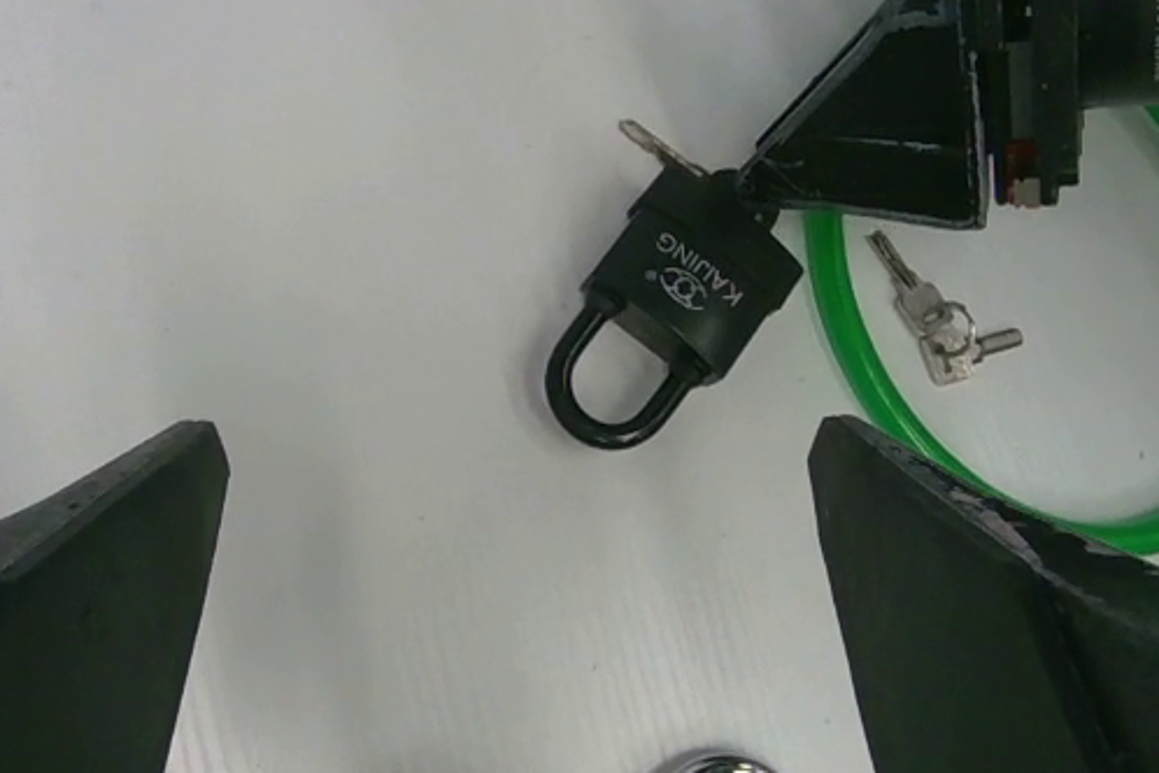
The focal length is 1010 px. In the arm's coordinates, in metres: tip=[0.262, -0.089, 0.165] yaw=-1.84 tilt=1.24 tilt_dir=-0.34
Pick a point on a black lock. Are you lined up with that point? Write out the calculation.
Black lock: pixel (699, 273)
Where the gripper would land if it went straight down: (420, 559)
Error right in the image ≈ 0.081 m
Error up in the image ≈ 0.083 m
Image right, in the arm's axes = (cos(yaw), sin(yaw)) = (cos(-1.84), sin(-1.84)) = (-0.266, -0.964)
Image up, in the arm's axes = (-sin(yaw), cos(yaw)) = (0.964, -0.266)
Move = error right × image right + error up × image up = 0.081 × (-0.266, -0.964) + 0.083 × (0.964, -0.266) = (0.058, -0.100) m
Goal = tip + move = (0.262, -0.089) + (0.058, -0.100) = (0.320, -0.189) m
Distance to move = √(0.058² + (-0.100)²) = 0.116 m
Lined up (within 0.02 m)? 0.116 ≥ 0.02, so no
